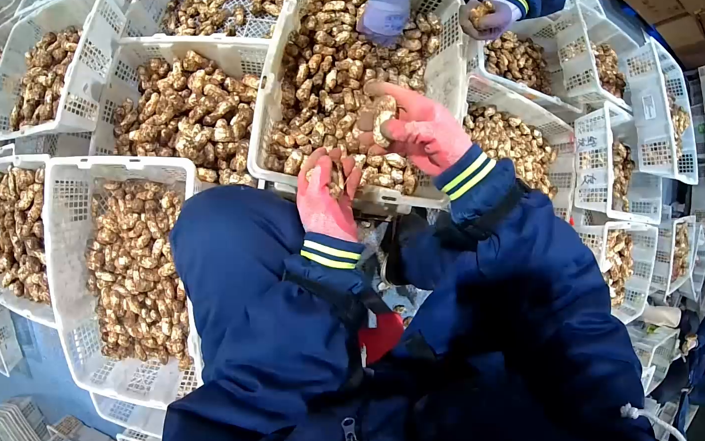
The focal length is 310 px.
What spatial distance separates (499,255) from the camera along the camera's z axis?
1.034ft

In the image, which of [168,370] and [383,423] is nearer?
[383,423]

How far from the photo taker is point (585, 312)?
24.5 centimetres

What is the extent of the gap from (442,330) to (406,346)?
6.2 cm

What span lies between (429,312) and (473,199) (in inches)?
10.82

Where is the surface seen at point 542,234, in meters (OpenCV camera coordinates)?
(0.202, 0.016, 0.282)

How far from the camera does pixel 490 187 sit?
0.971ft

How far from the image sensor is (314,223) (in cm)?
34.8

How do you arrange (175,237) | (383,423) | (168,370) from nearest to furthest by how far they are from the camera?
(383,423), (175,237), (168,370)

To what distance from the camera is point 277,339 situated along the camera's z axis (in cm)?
27.3

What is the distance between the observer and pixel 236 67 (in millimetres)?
660

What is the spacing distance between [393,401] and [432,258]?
0.40m

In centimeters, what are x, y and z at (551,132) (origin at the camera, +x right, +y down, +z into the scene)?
(66.3, -29.4, 83.7)

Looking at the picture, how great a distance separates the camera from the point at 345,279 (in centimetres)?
32.9

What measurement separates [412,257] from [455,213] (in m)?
0.34

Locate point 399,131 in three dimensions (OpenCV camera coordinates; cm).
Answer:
(5.0, -9.6, 31.8)

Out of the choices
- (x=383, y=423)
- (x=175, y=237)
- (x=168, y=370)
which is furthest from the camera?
(x=168, y=370)

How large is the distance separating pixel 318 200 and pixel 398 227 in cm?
47.9

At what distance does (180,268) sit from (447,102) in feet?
1.79

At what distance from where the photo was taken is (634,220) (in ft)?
2.13

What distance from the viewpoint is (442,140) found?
0.30 metres
